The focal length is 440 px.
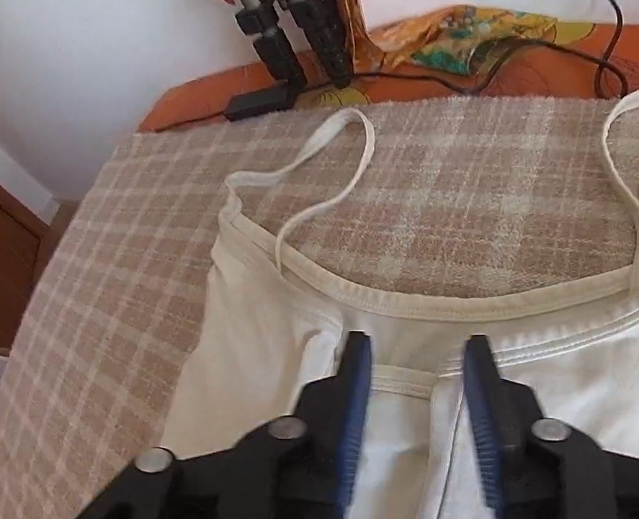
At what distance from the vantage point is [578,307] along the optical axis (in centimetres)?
14.7

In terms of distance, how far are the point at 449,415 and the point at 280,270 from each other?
11.5 centimetres

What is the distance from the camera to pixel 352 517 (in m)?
0.149

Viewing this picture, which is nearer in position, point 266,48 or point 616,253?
point 616,253

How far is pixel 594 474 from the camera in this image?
2.31 inches

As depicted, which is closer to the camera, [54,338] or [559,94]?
[559,94]

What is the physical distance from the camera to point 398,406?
16.5 cm

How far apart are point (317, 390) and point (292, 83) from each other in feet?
0.910

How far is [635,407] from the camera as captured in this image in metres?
0.109

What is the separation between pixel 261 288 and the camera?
0.227 metres

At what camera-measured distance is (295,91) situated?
0.321 m

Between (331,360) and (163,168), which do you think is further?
(163,168)

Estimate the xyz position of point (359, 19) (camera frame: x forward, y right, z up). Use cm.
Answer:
(25.5, 2.0, 15.2)

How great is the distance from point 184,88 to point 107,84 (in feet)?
0.636

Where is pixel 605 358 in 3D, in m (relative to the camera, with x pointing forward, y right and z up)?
(0.122, 0.091, -0.034)

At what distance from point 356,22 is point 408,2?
0.053 meters

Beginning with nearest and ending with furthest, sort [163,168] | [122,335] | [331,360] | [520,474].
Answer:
[520,474], [331,360], [122,335], [163,168]

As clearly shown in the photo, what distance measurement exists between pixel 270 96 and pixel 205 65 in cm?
16.8

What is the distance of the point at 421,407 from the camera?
6.38 inches

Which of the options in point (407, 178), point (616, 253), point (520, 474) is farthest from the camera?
point (407, 178)

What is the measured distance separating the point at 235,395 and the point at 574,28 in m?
0.291

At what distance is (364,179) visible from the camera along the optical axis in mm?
238

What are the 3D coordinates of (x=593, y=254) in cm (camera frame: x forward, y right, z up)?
(15.5, 10.8, 0.1)
